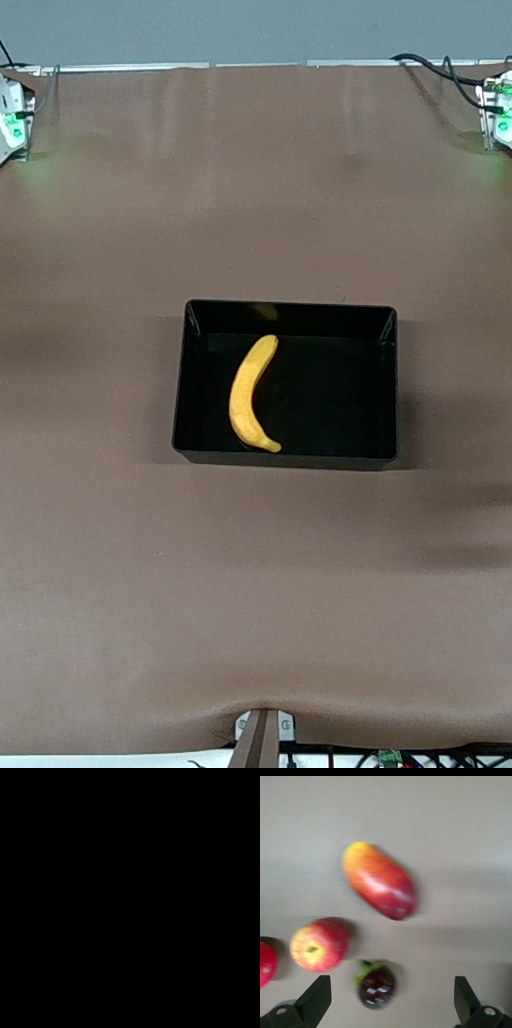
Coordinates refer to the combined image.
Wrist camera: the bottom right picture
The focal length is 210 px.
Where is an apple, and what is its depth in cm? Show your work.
Location: (319, 944)
Opposite edges: (308, 923), (333, 968)
Span in pixels = sqrt((333 - 308)^2 + (968 - 923)^2) = 51 px
Real span ≈ 6.7 cm
Depth = focal length * real span / span in pixels = 210 * 6.7 / 51 = 27.6 cm
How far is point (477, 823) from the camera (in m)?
0.29
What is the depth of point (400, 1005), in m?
0.34
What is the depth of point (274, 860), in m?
0.31
